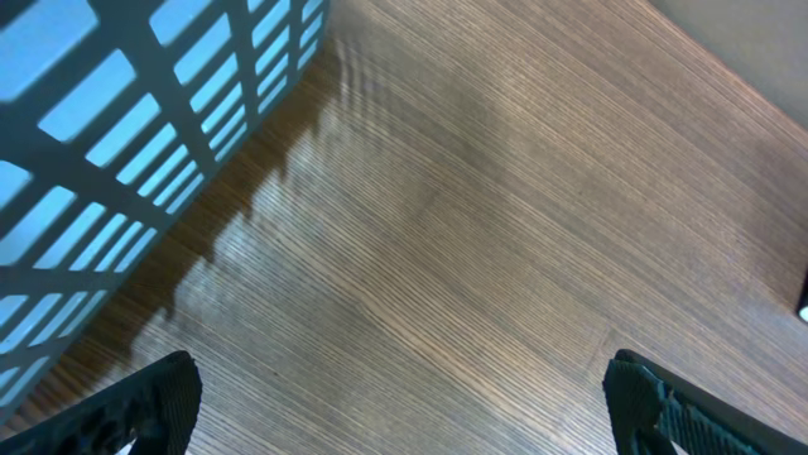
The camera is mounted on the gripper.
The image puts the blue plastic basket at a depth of 11.7 centimetres.
